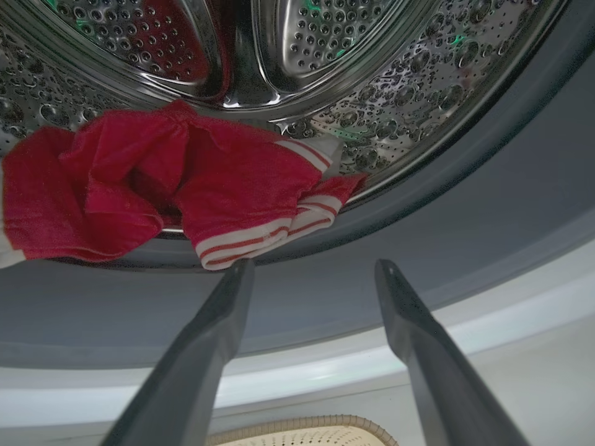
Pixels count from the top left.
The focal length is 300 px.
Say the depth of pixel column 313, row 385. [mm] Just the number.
196

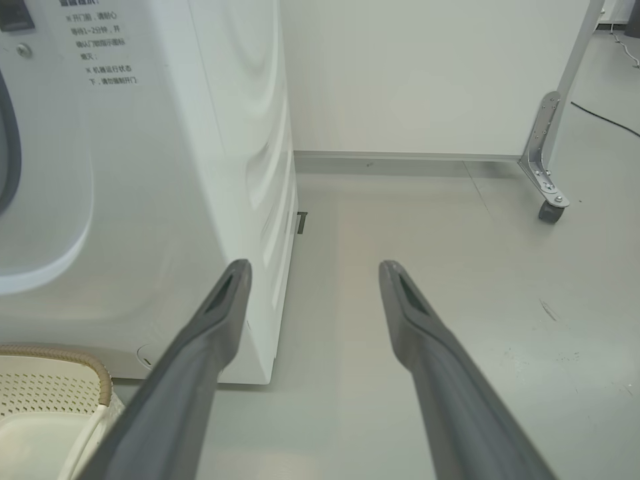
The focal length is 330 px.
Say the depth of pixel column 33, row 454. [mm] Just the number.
387

